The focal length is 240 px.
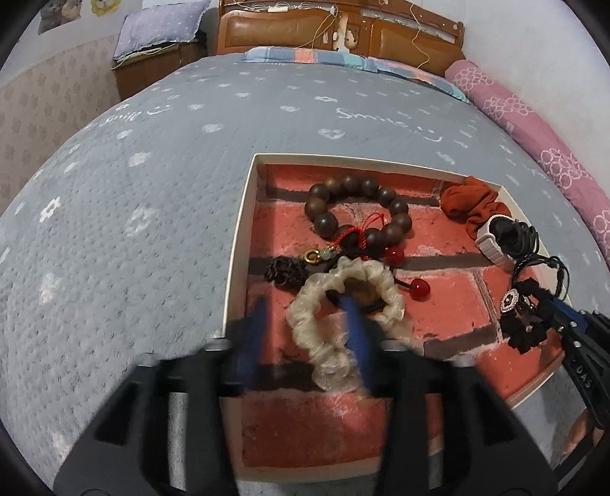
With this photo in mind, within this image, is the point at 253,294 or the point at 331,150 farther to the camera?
the point at 331,150

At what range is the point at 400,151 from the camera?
1.039 feet

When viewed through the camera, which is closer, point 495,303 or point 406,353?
point 406,353

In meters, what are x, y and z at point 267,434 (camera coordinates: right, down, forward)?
(-0.021, 0.105, 0.097)

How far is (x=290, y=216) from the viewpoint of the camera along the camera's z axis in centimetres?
20.3

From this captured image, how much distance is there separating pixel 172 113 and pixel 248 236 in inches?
15.84

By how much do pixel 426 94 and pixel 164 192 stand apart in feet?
3.529

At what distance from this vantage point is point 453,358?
0.129 m

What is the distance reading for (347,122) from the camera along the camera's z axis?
0.370 meters

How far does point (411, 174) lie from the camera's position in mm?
229

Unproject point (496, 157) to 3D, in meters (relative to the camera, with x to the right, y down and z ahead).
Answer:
(0.477, -0.214, 0.415)

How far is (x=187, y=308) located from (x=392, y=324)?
13.2 centimetres

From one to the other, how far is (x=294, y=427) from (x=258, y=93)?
1.945ft

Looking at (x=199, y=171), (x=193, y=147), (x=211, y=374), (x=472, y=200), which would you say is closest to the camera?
(x=211, y=374)

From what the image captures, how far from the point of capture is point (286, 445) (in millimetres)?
94

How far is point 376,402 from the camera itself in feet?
0.369

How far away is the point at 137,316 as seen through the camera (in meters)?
0.130

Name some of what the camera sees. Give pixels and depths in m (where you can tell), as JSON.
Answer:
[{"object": "wooden bead bracelet", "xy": [358, 206]}, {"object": "tray", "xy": [244, 214], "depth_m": 0.164}, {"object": "grey bedspread", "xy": [153, 191], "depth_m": 0.214}, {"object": "cream scrunchie", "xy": [305, 313], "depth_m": 0.119}]
